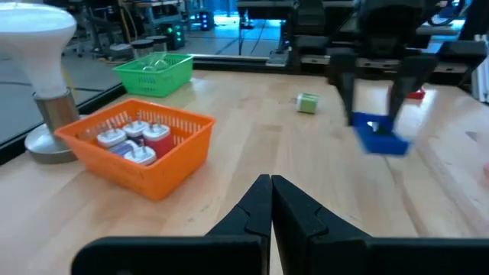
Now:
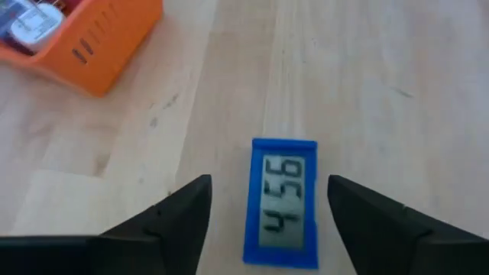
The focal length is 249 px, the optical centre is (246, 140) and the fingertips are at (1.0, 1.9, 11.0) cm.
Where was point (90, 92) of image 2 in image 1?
[155, 196]
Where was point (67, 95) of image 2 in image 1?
[134, 198]
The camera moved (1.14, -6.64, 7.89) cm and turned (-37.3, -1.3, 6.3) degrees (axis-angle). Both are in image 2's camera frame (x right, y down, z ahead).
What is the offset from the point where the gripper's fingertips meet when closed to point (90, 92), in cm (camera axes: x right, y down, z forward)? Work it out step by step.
In image 1: (155, 196)
Lens distortion: small
Corrected for the turn = (155, 196) rotated by (37.3, 1.3, -6.3) degrees = (154, 37)
Disparity in x = 154 - 90 = 64 px
Pixels from centre = 154 - 246 = -92 px
Depth = (focal length * move right - pixels from centre * move ahead) / disparity = (249 * 1.14 - (-92) * 7.89) / 64 = (283.86 - (-725.88)) / 64 = 1009.74 / 64 = 15.8 cm
Right of the camera = (x - centre x) * depth / focal length = (90 - 246) * 15.8 / 249 = -9.9 cm
Down from the camera = (y - centre y) * depth / focal length = (92 - 140) * 15.8 / 249 = -3.0 cm
Offset = (right, down, depth) - fingertips = (-9.9, -3.0, 15.8) - (1.0, 1.9, 11.0) = (-10.9, -4.9, 4.8) cm
Between the fingers? no
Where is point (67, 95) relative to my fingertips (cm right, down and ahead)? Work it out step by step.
In image 1: (134, 198)
Lens distortion: small
Corrected for the turn = (134, 198) rotated by (37.3, 1.3, -6.3) degrees = (133, 42)
Disparity in x = 133 - 67 = 66 px
Pixels from centre = 133 - 246 = -113 px
Depth = (focal length * move right - pixels from centre * move ahead) / disparity = (249 * 1.14 - (-113) * 7.89) / 66 = (283.86 - (-891.57)) / 66 = 1175.43 / 66 = 17.8 cm
Right of the camera ≈ -13.0 cm
Down from the camera ≈ -3.3 cm
Offset = (right, down, depth) - fingertips = (-13.0, -3.3, 17.8) - (1.0, 1.9, 11.0) = (-14.0, -5.2, 6.8) cm
Between the fingers? no
